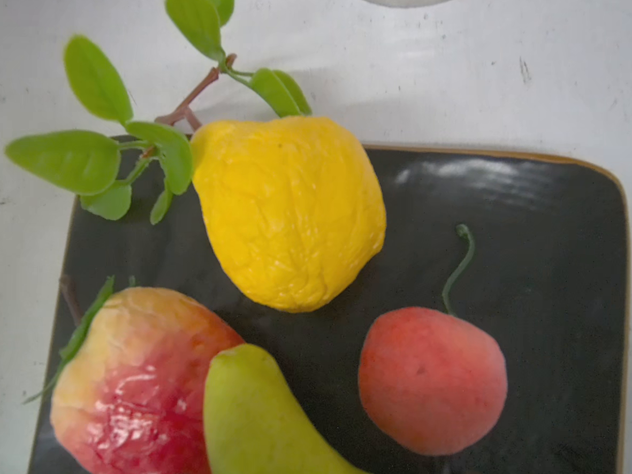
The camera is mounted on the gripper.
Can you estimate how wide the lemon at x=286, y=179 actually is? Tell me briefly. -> Maybe 5.3cm.
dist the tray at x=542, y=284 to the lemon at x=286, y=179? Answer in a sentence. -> My estimate is 9.3cm.
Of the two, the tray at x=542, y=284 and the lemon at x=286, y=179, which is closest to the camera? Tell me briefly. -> The lemon, by the look of it.
